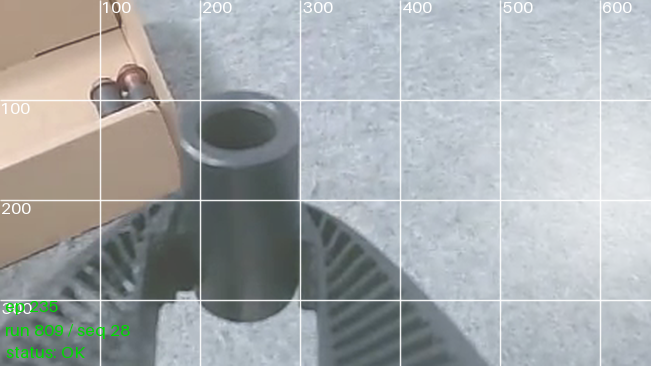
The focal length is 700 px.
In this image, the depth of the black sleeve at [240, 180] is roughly 0.11 meters.
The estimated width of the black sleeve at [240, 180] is 0.02 meters.
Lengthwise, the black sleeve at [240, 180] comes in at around 0.04 meters.
